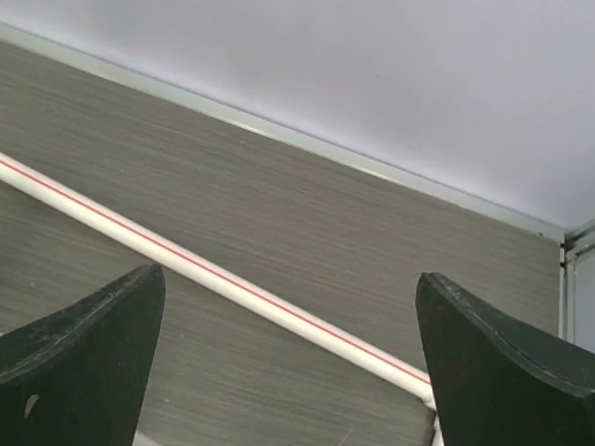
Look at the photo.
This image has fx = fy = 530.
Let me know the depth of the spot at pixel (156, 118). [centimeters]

62.7cm

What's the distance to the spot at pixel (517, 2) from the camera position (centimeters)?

46.2cm

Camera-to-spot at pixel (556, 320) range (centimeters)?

63.9cm

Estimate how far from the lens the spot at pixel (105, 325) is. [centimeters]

10.8cm

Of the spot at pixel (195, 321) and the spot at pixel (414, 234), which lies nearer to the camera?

the spot at pixel (195, 321)

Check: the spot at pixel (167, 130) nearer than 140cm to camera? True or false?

true

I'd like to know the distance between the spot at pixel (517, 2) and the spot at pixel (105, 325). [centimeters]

47.7cm

